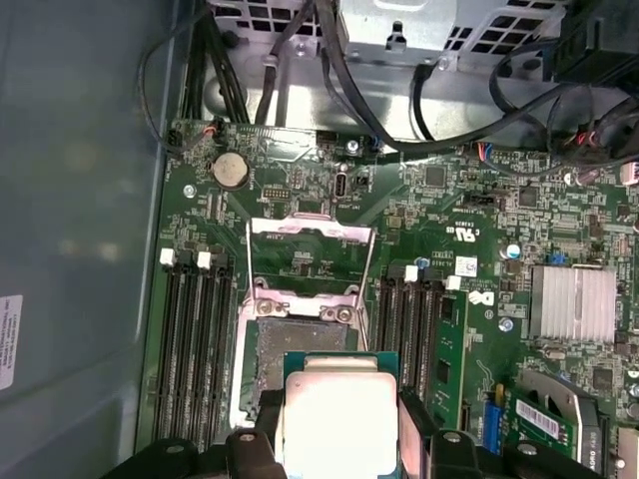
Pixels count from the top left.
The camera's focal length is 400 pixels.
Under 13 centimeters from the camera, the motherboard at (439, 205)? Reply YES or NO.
NO
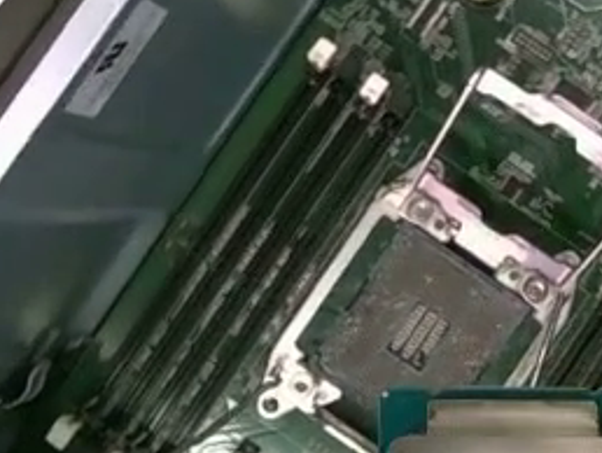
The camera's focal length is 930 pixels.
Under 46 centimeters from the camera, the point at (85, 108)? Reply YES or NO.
YES
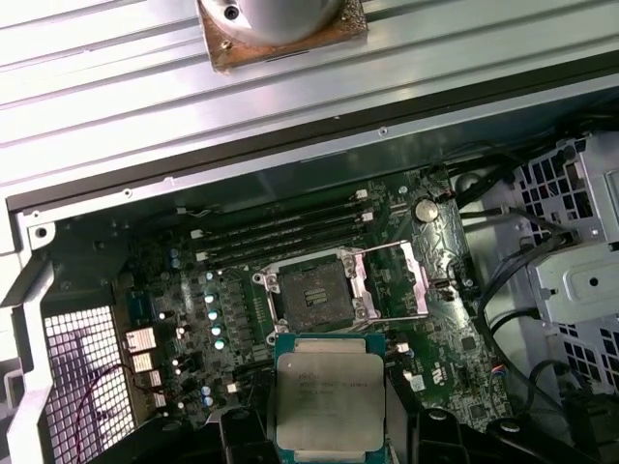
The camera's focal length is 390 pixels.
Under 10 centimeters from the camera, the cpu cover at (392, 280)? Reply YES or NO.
NO
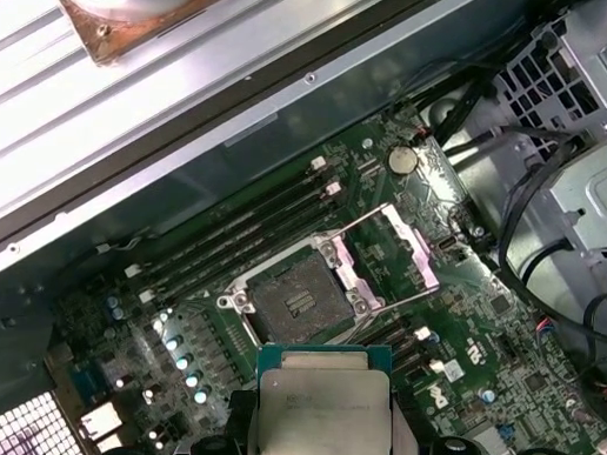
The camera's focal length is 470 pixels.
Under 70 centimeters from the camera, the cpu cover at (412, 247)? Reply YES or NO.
YES
